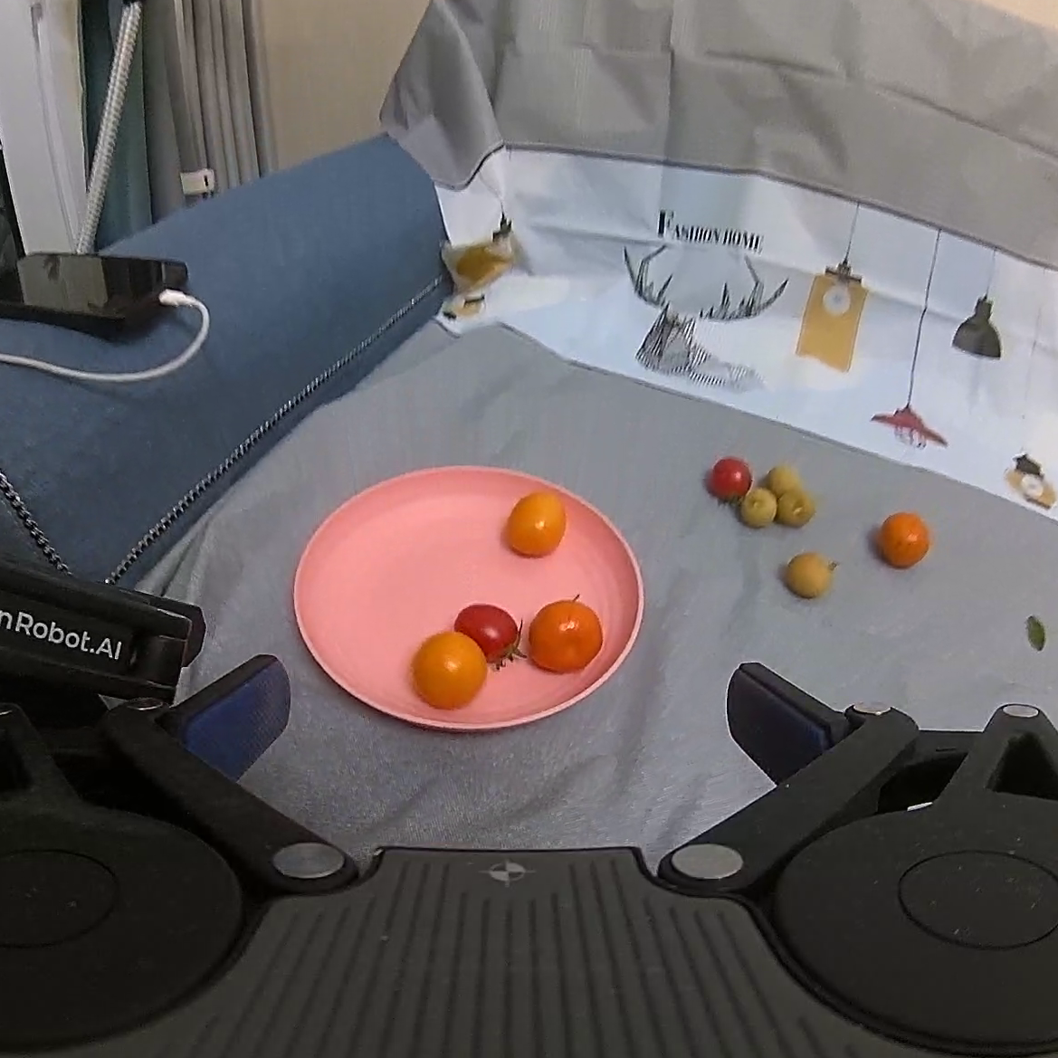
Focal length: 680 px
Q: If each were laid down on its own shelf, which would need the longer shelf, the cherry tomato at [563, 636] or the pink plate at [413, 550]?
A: the pink plate
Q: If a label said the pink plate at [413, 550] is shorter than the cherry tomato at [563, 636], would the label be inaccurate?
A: yes
